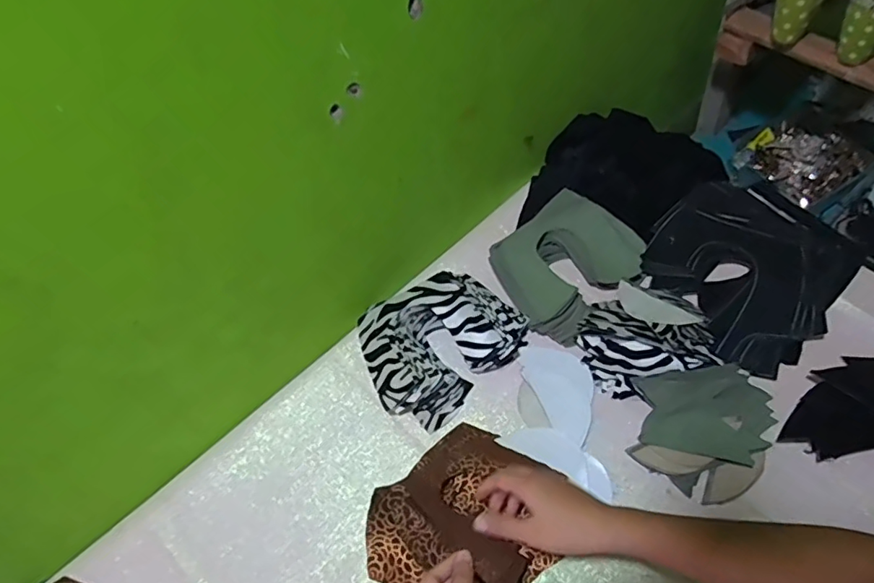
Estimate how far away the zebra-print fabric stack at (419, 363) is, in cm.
64.0
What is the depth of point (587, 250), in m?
0.648
